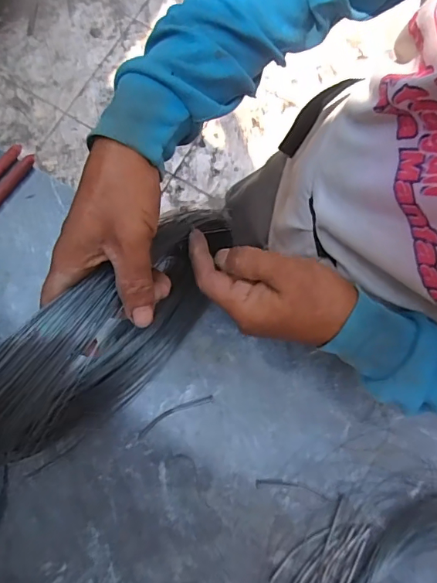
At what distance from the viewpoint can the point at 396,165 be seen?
0.315 metres

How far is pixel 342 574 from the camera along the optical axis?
1.904 ft

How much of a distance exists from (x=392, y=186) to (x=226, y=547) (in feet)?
1.467

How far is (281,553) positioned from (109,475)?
0.210 metres

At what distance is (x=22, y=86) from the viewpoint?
4.426ft

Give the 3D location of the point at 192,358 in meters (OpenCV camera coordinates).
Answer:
(-0.033, 0.072, 0.593)

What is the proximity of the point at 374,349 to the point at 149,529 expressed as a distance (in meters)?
0.372

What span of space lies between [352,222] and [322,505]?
1.214 feet

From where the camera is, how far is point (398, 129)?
0.312 metres

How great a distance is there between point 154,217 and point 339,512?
0.445 metres

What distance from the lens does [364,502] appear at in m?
0.591

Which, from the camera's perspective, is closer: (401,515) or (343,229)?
(343,229)

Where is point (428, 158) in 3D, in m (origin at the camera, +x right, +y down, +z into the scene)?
(0.126, -0.084, 0.289)

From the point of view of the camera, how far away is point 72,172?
4.652 ft

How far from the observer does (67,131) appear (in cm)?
143.2

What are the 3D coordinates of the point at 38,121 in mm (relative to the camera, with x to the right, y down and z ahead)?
(-546, -524, 1371)

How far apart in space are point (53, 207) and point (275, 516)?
452 millimetres

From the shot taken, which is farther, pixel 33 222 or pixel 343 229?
pixel 33 222

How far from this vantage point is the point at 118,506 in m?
0.574

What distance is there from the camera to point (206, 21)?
30.5 cm
